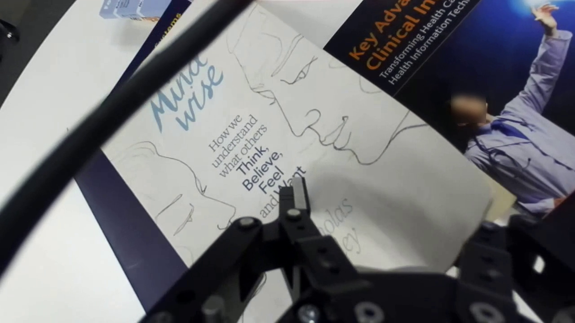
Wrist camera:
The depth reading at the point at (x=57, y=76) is 482 mm.
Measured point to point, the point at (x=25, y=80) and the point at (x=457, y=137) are 660 mm apart.
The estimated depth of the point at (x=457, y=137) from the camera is 197 mm.
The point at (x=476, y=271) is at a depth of 88 mm.
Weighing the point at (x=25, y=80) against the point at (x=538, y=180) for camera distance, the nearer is the point at (x=538, y=180).
